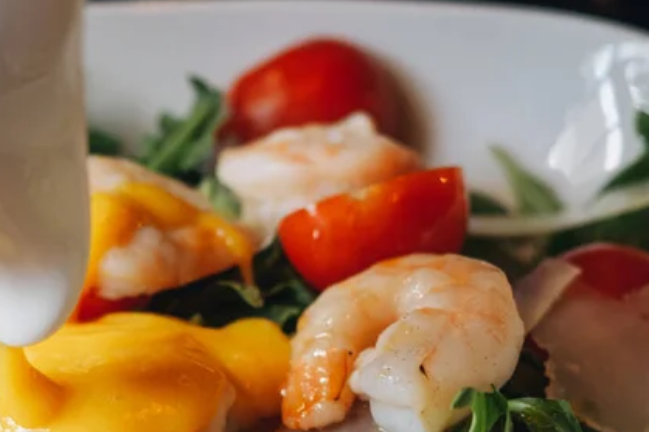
The distance from the camera to the pooled yellow sauce located at (115,414) comes out to 262 millimeters.
